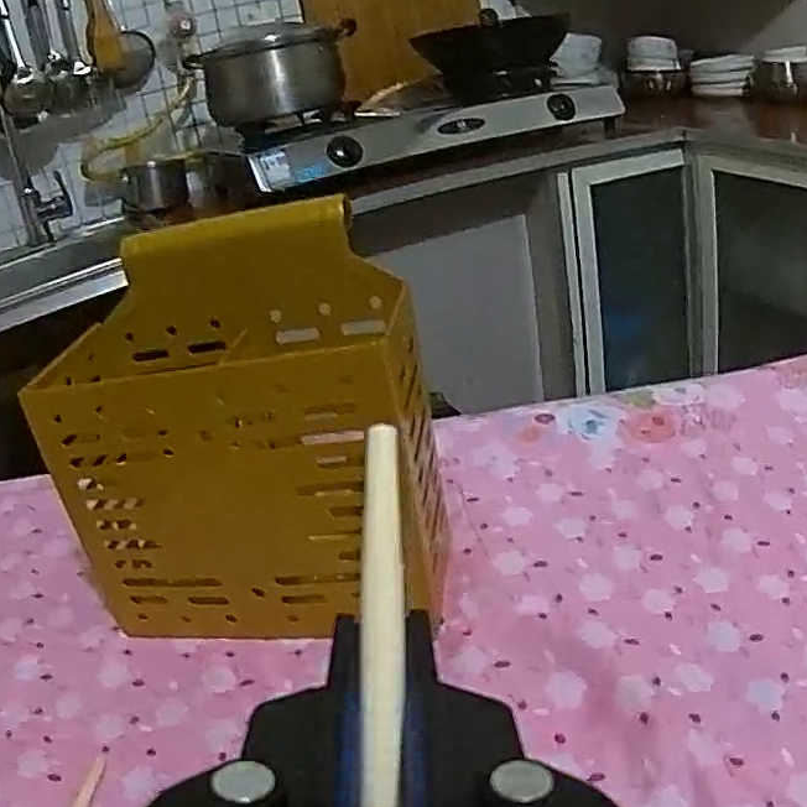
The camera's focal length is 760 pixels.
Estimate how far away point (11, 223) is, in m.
1.376
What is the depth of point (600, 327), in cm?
135.8
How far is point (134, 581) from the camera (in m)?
0.324
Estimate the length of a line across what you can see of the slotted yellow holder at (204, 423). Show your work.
Real span: about 18.3 cm
Edge pixels: (191, 223), (269, 637)
Span in the image = sqrt((269 - 191)^2 + (637 - 223)^2) = 421 px
